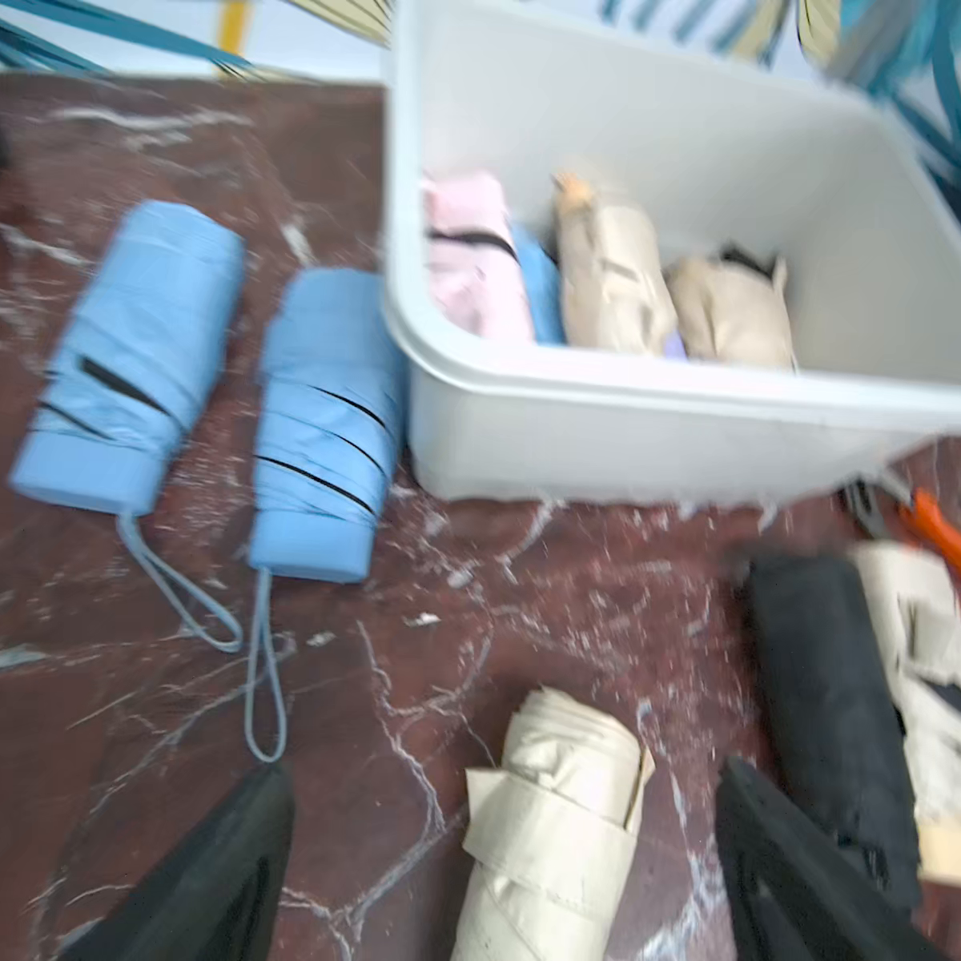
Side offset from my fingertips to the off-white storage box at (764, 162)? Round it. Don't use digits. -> right: seventeen centimetres
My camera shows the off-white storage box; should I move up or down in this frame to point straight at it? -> up
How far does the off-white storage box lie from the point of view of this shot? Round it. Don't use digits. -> thirty-four centimetres
